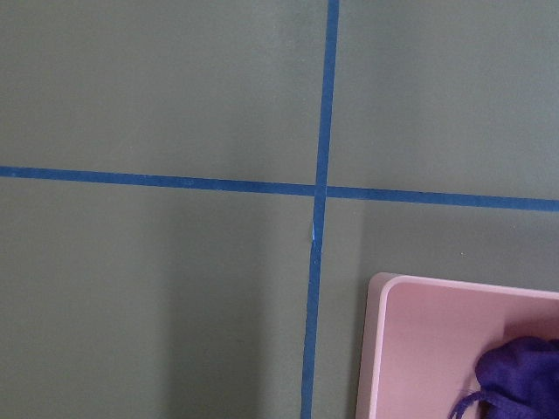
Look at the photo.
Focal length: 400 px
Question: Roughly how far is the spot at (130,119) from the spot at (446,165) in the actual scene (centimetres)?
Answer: 29.1 centimeters

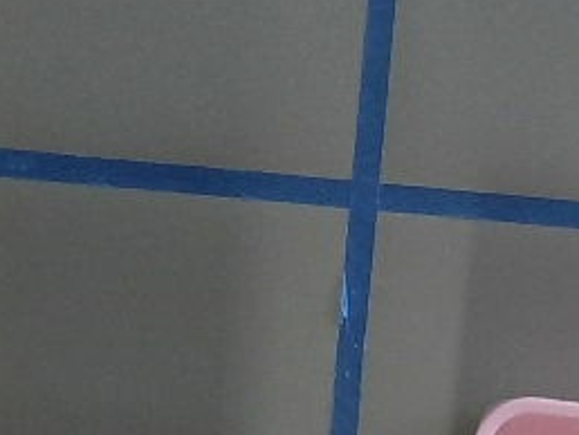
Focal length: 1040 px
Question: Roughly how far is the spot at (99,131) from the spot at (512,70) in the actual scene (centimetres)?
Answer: 14.8 centimeters

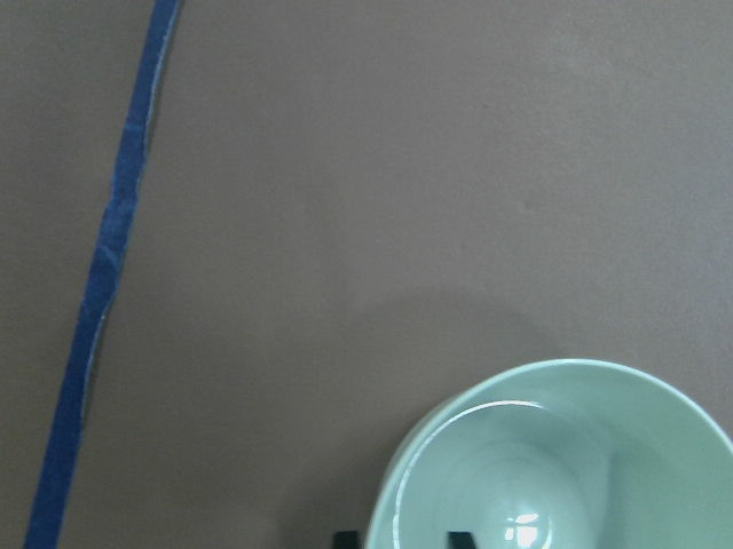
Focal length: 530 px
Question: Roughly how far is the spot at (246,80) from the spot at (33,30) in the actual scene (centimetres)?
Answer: 7.3 centimeters

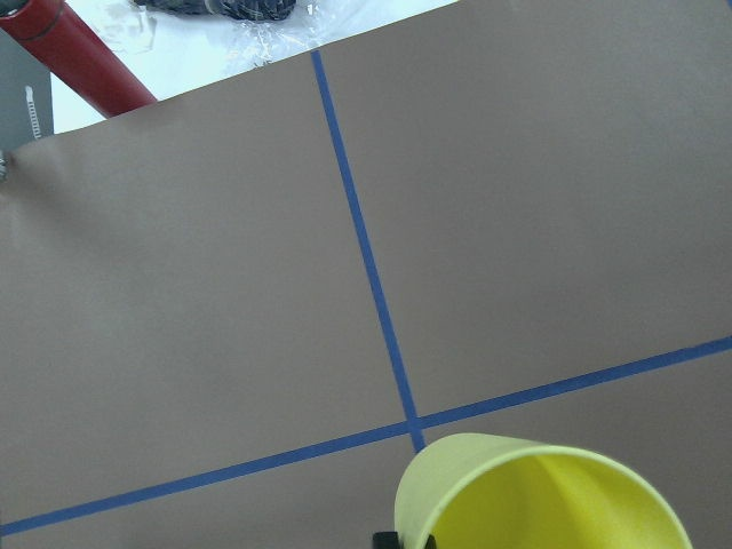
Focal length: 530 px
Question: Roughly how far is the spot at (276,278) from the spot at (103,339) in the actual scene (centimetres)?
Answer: 18.2 centimeters

